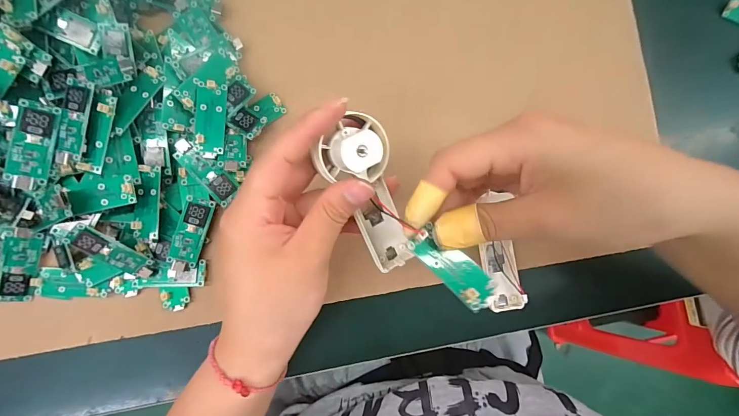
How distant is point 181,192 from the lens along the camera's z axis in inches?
9.68

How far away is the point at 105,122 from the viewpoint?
21.8 centimetres

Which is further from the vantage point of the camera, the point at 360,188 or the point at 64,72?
the point at 64,72

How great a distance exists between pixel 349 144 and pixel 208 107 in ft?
0.417

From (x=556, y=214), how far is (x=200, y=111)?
0.223 metres

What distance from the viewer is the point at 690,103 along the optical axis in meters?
0.293

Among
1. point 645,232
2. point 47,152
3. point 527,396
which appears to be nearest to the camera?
point 645,232

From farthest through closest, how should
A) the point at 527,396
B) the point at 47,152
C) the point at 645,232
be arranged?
the point at 527,396, the point at 47,152, the point at 645,232

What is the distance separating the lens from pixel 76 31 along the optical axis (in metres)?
0.223

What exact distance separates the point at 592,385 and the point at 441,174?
1238 mm

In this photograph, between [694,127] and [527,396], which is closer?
[527,396]

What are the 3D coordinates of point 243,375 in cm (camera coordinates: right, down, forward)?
(-6.3, 8.4, 17.6)

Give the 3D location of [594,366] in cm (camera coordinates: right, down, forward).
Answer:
(67.1, 47.2, 104.6)

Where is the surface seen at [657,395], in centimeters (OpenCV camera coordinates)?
(78.6, 51.1, 95.9)

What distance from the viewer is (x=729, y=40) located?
302mm

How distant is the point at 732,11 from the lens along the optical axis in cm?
30.2

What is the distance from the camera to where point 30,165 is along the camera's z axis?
0.670 feet

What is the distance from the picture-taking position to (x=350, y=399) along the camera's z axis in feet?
0.881

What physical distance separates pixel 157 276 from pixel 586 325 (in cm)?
97.8

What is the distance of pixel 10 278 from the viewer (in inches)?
9.00

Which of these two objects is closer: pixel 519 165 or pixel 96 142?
pixel 519 165

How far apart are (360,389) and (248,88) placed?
0.239 metres

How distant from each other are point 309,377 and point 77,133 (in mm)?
252
